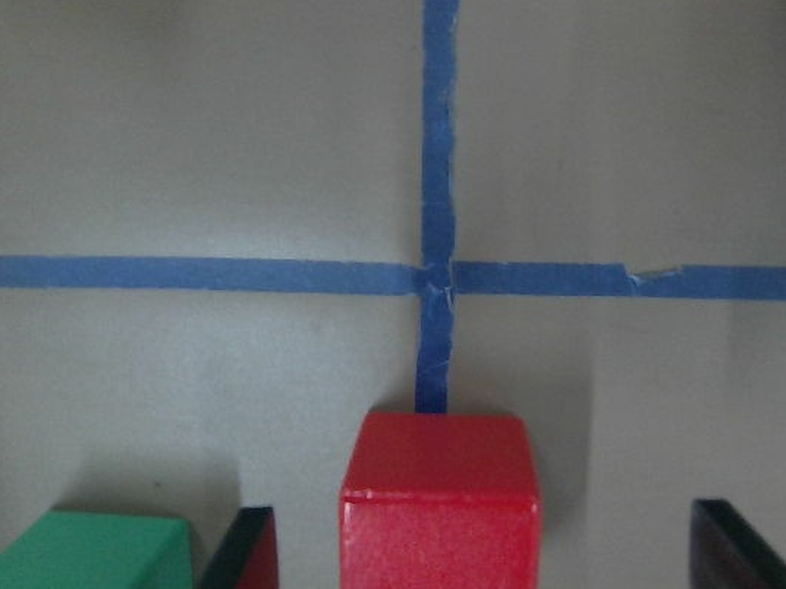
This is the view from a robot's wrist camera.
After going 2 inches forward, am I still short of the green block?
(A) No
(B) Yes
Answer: (A)
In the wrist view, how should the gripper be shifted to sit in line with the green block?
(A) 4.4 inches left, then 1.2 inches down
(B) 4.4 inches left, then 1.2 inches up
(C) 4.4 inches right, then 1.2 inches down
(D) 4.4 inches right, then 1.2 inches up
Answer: (A)
